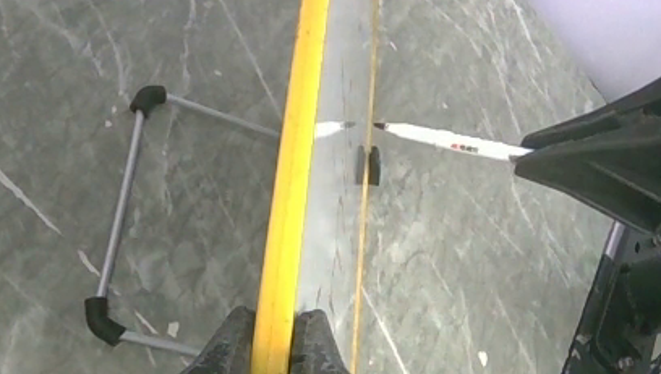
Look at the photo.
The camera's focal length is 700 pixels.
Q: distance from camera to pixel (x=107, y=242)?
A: Around 359 mm.
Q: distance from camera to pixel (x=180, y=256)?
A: Around 383 mm.
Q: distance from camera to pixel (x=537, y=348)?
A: Around 548 mm.
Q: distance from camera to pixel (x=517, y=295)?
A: Around 560 mm.
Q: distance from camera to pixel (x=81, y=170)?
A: Around 368 mm.
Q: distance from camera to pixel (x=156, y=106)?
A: Around 414 mm.
